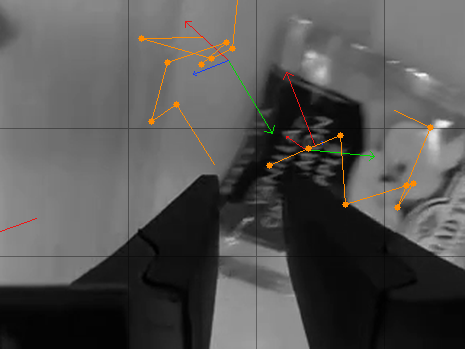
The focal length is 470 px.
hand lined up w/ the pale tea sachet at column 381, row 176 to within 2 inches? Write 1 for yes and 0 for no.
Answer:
1
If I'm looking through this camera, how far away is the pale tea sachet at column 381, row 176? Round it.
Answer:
~5 inches
